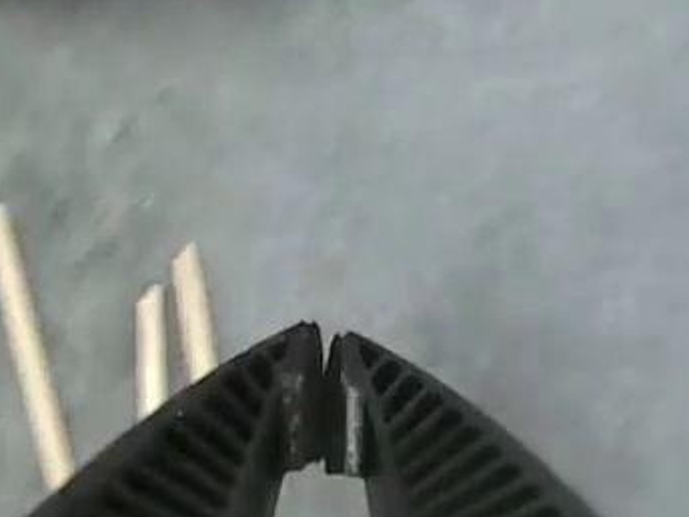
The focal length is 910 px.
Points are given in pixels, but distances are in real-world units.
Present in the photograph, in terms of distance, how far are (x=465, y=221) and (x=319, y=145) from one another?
68mm

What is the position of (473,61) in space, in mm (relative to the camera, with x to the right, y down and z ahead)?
(53, -82, 370)

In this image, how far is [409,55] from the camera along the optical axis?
35.7 cm

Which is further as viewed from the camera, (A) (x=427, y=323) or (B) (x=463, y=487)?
(A) (x=427, y=323)

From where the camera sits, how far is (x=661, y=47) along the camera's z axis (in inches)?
16.46

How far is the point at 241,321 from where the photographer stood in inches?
12.51

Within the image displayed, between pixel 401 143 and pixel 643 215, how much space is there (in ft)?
0.411

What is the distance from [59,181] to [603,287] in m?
0.226

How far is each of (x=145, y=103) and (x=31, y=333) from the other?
84mm

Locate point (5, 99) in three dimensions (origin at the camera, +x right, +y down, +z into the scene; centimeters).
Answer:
(-10.9, -5.1, 29.3)

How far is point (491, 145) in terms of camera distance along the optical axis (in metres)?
0.370

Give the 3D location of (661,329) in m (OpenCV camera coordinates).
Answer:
(0.139, 0.031, 0.400)

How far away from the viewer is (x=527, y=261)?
14.64 inches

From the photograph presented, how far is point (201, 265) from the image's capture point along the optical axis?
0.314 m

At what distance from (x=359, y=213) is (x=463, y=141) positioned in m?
0.057

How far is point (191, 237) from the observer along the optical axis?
12.34 inches

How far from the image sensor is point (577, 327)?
1.247ft

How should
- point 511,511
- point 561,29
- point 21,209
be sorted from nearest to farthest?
point 511,511 < point 21,209 < point 561,29

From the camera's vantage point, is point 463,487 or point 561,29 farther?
point 561,29

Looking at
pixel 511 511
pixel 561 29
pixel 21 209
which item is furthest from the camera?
pixel 561 29

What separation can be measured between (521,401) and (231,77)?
6.67 inches

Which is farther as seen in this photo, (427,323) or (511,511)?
(427,323)

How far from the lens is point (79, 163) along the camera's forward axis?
0.986 feet
